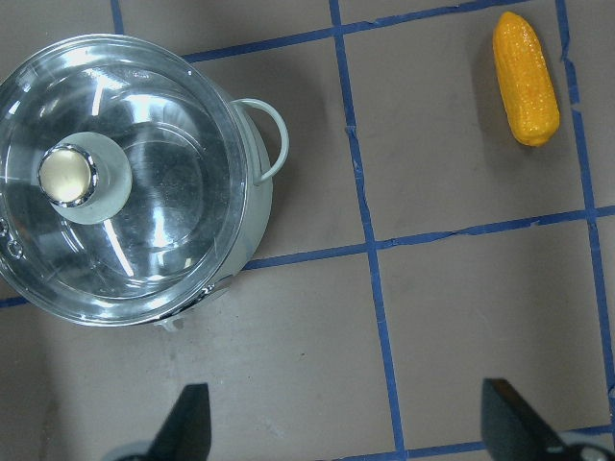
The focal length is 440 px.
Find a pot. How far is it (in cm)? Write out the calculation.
Position in the image: (106, 213)
Edges: (144, 41), (144, 322)
Apparent size = 322 − 41 = 281 px
True size ≈ 23.5 cm
Depth = focal length × true size / apparent size = 440 × 23.5 / 281 = 36.8 cm
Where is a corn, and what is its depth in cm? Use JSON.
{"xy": [526, 86], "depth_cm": 43.6}
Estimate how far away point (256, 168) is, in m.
0.387
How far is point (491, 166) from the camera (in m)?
0.479
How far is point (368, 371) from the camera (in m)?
0.499
